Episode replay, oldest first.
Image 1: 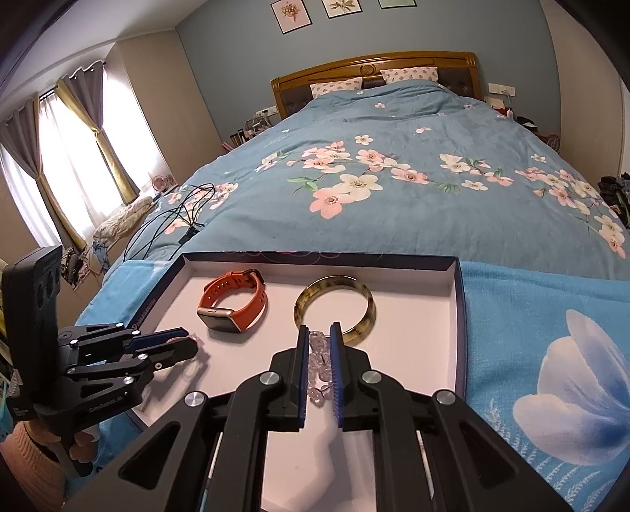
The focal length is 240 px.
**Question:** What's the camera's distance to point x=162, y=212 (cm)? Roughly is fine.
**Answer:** 85

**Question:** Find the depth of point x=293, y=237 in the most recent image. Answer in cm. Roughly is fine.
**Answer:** 41

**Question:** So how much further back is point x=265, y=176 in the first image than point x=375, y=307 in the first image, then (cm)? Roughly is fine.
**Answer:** 38

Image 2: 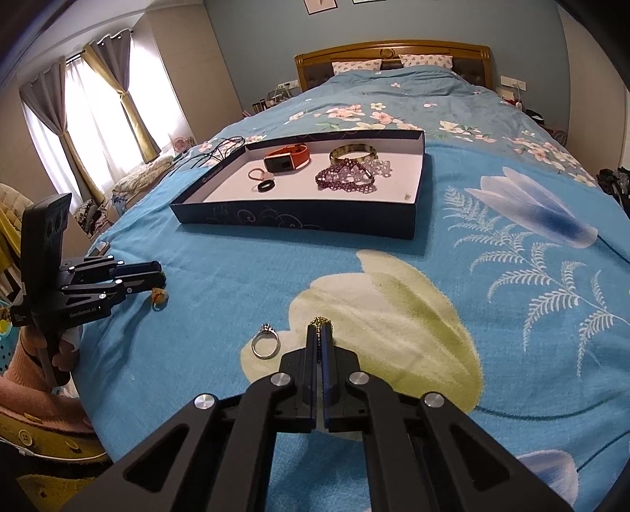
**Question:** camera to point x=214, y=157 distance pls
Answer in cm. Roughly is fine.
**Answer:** 85

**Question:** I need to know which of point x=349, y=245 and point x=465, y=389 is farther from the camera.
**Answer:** point x=349, y=245

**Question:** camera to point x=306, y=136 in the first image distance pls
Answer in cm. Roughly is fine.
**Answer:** 78

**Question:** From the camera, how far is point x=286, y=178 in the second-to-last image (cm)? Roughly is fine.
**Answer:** 51

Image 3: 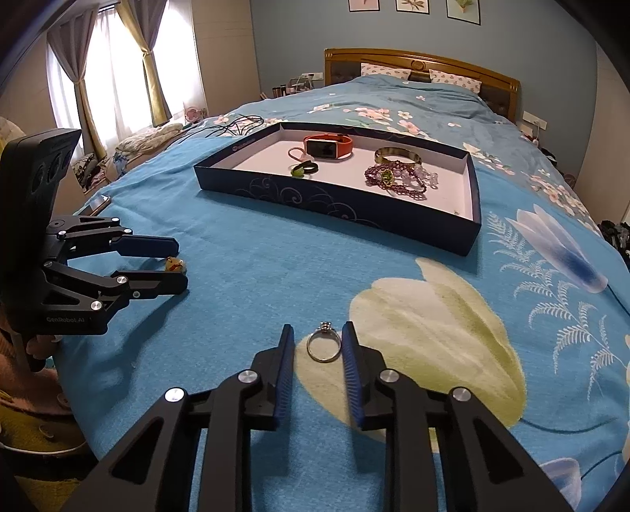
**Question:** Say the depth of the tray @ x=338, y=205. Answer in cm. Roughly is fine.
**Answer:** 19

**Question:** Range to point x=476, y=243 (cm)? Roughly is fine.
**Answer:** 17

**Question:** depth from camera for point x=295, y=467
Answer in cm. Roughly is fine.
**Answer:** 8

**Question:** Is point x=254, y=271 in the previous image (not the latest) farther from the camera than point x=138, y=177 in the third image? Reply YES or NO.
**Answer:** NO

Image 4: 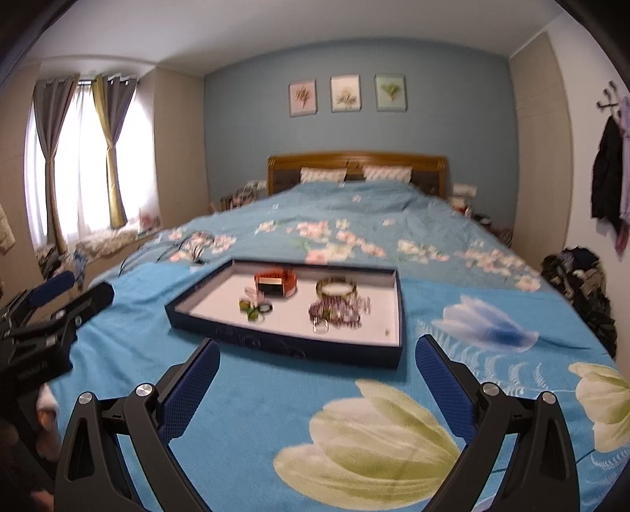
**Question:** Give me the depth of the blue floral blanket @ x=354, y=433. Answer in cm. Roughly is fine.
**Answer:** 16

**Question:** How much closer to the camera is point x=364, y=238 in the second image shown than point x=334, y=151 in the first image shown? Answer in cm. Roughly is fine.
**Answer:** 44

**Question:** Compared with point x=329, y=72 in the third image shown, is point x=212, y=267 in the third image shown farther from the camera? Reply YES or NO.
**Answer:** NO

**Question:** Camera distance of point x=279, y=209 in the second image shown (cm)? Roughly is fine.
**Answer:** 20

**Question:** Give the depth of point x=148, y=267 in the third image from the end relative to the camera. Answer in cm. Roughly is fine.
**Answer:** 21

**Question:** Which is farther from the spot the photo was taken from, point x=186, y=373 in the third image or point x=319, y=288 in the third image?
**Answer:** point x=319, y=288 in the third image

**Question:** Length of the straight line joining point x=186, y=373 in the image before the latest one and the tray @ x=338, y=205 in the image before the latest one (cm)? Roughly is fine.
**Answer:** 16

